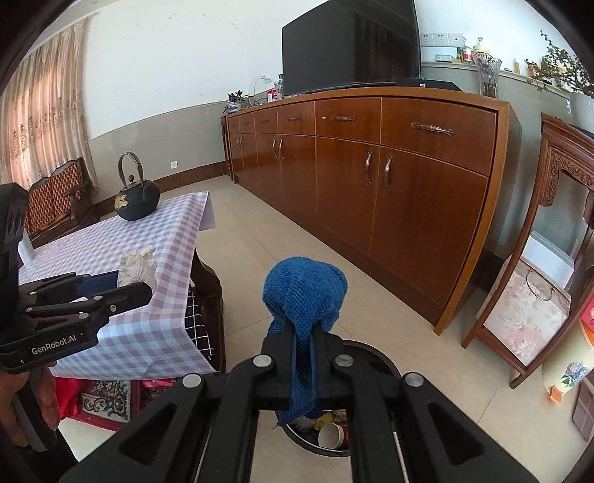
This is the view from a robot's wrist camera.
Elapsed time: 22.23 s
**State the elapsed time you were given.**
The elapsed time is 22.23 s.

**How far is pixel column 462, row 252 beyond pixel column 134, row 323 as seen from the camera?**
311 mm.

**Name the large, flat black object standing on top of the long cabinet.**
It is a flat-screen television.

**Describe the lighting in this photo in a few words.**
Bright, soft indoor daylight.

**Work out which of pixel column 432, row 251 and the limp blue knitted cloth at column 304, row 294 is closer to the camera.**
The limp blue knitted cloth at column 304, row 294.

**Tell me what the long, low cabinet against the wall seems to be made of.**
It seems to be made of reddish-brown wood.

